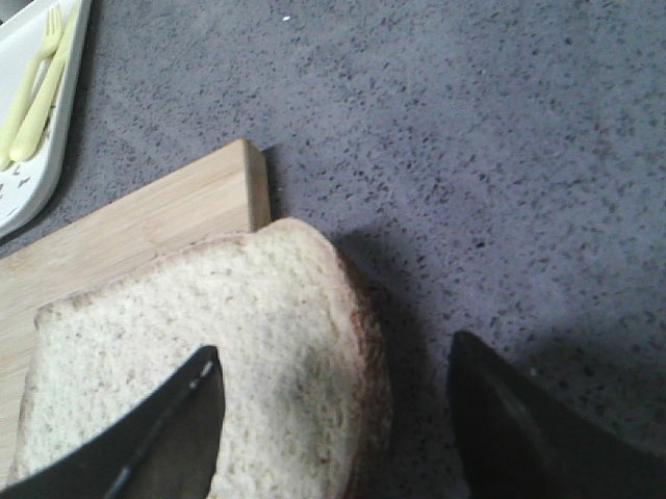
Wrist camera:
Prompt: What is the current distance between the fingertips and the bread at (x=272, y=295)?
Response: 2 inches

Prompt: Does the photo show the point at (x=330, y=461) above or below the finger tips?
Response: below

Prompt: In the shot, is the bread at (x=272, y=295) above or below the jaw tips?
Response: above

